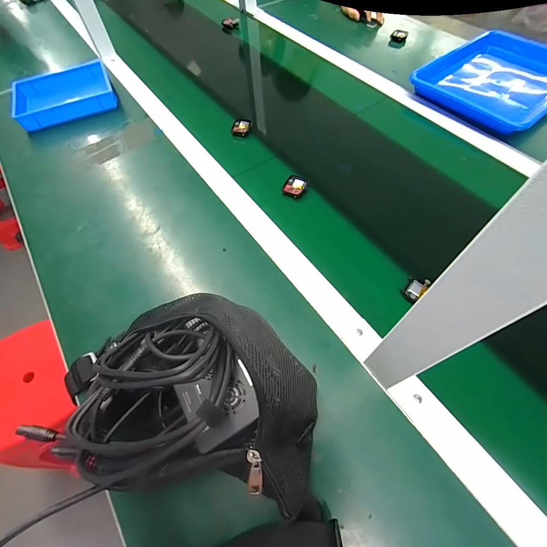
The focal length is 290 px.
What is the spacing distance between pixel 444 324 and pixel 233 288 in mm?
273

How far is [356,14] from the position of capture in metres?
0.806

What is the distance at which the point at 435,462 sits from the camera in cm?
30.3

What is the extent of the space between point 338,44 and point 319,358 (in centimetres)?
83.1

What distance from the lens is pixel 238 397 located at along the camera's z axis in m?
0.250

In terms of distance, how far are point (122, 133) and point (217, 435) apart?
0.610m

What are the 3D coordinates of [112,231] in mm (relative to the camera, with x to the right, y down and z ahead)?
(-260, -67, 473)

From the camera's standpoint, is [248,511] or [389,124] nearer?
[248,511]

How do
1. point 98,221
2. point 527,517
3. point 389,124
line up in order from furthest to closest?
point 389,124 → point 98,221 → point 527,517

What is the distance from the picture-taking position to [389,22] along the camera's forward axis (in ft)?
2.629

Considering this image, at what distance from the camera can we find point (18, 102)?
636 millimetres

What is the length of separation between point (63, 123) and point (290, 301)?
628 mm

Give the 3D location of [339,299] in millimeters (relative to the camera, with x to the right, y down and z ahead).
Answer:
(89, 35, 393)

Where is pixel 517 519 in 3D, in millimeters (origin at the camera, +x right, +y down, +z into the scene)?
(226, 228, 272)

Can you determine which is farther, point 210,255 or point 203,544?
point 210,255

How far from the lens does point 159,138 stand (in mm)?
590

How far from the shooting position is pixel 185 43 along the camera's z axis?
7.214ft

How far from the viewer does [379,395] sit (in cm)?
33.8

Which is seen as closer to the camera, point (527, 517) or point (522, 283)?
point (522, 283)

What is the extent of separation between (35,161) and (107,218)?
0.788ft

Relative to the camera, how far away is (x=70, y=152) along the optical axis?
0.579m

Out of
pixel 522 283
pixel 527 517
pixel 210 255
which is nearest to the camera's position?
pixel 522 283

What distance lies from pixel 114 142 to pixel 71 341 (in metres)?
0.408
